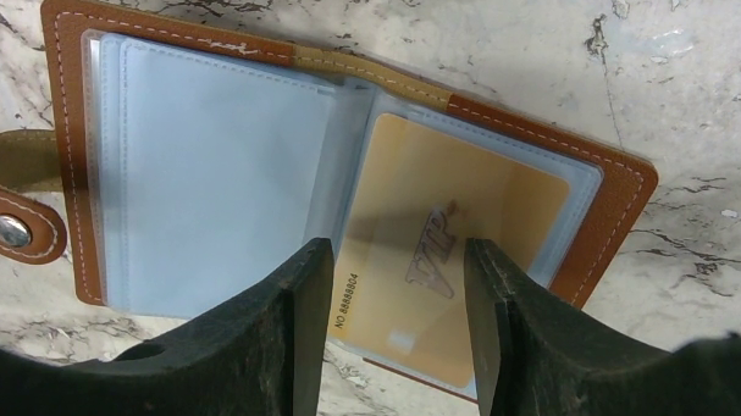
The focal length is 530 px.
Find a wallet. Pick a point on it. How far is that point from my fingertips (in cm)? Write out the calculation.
Where the fingertips would meet: at (399, 249), depth ≈ 14.9 cm
Wallet: at (242, 144), depth ≈ 14.4 cm
Forward = object depth − fingertip depth = 14.4 − 14.9 = -0.5 cm
Right of the fingertips ≈ -4.3 cm
Down from the fingertips ≈ -2.9 cm
Straight-line distance = √(forward² + right² + down²) = √((-0.5)² + (-4.3)² + (-2.9)²) = 5.2 cm
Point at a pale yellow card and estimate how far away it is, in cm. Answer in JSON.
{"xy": [443, 193], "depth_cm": 14.7}
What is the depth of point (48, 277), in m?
0.225
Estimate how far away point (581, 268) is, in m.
0.151
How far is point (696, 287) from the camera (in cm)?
15.0
